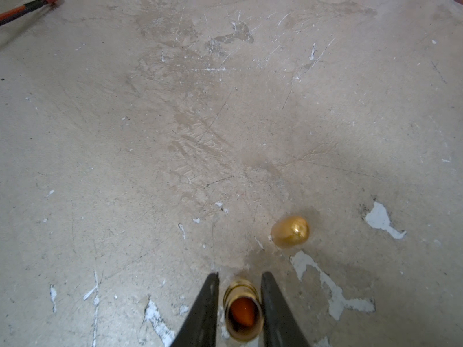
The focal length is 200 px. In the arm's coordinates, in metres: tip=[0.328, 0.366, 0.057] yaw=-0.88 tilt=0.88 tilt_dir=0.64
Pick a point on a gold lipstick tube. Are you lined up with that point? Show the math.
Gold lipstick tube: at (242, 312)
Going straight down, the gripper lands at: (239, 284)
Gap right in the image ≈ 0.001 m
Gap up in the image ≈ -0.008 m
Image right, in the arm's axes = (cos(yaw), sin(yaw)) = (cos(-0.88), sin(-0.88)) = (0.637, -0.771)
Image up, in the arm's axes = (-sin(yaw), cos(yaw)) = (0.771, 0.637)
Move = gap right * image right + gap up * image up = 0.001 * (0.637, -0.771) + (-0.008) * (0.771, 0.637) = (-0.006, -0.006) m
Target = tip + move = (0.328, 0.366) + (-0.006, -0.006) = (0.322, 0.360) m
Distance to move = sqrt((-0.006)^2 + (-0.006)^2) = 0.008 m
Lined up (within 0.02 m)? 0.008 < 0.02, so yes
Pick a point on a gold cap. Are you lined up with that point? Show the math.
Gold cap: at (290, 231)
Going straight down, the gripper lands at: (239, 284)
Gap right in the image ≈ 0.030 m
Gap up in the image ≈ 0.026 m
Image right, in the arm's axes = (cos(yaw), sin(yaw)) = (cos(-0.88), sin(-0.88)) = (0.637, -0.771)
Image up, in the arm's axes = (-sin(yaw), cos(yaw)) = (0.771, 0.637)
Move = gap right * image right + gap up * image up = 0.030 * (0.637, -0.771) + 0.026 * (0.771, 0.637) = (0.039, -0.007) m
Target = tip + move = (0.328, 0.366) + (0.039, -0.007) = (0.367, 0.359) m
Distance to move = sqrt(0.039^2 + (-0.007)^2) = 0.040 m
Lined up (within 0.02 m)? 0.040 >= 0.02, so no
